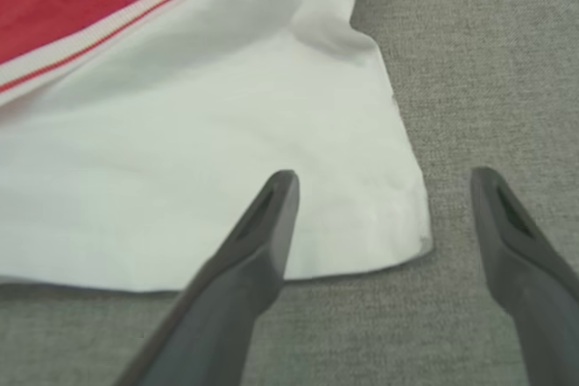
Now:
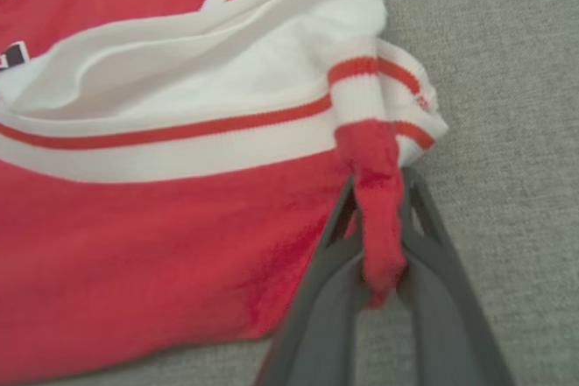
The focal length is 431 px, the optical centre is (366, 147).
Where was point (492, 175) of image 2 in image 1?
[445, 15]
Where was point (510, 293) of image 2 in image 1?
[451, 87]
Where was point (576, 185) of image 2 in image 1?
[507, 25]
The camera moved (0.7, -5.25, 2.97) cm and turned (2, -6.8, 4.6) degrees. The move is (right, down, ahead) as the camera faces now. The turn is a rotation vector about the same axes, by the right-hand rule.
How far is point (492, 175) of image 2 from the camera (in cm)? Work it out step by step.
Same point in image 1: (445, 15)
Lens distortion: small
Corrected for the turn = (445, 15) rotated by (-2, 6.8, -4.6) degrees = (488, 20)
Disparity in y = 20 - 175 = -155 px
Pixels from centre = 20 - 147 = -127 px
Depth = (focal length * move down - pixels from centre * move ahead) / disparity = (431 * (-5.25) - (-127) * 2.97) / (-155) = (-2262.75 - (-377.19)) / (-155) = -1885.56 / (-155) = 12.2 cm
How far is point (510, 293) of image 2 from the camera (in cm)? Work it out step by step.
Same point in image 1: (451, 87)
Lens distortion: small
Corrected for the turn = (451, 87) rotated by (-2, 6.8, -4.6) degrees = (500, 92)
Disparity in y = 92 - 293 = -201 px
Pixels from centre = 92 - 147 = -55 px
Depth = (focal length * move down - pixels from centre * move ahead) / disparity = (431 * (-5.25) - (-55) * 2.97) / (-201) = (-2262.75 - (-163.35)) / (-201) = -2099.4 / (-201) = 10.4 cm
